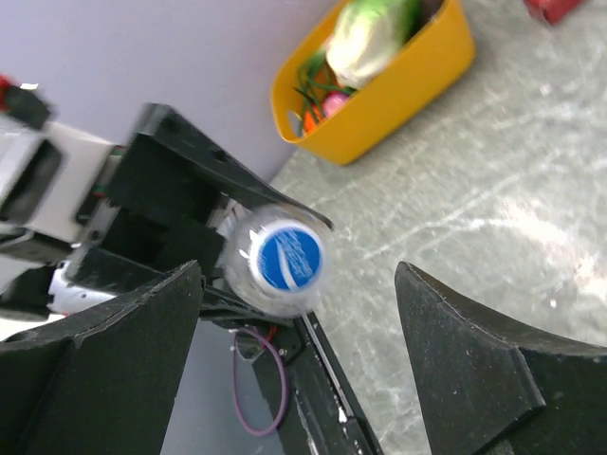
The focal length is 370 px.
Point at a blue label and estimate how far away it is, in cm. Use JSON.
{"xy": [289, 253], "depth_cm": 15.2}
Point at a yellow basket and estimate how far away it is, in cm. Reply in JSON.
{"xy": [437, 56], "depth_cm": 48.8}
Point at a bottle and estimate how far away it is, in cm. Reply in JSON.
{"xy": [275, 265], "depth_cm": 15.2}
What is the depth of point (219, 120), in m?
0.699
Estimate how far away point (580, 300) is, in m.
0.356
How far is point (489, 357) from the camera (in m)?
0.069
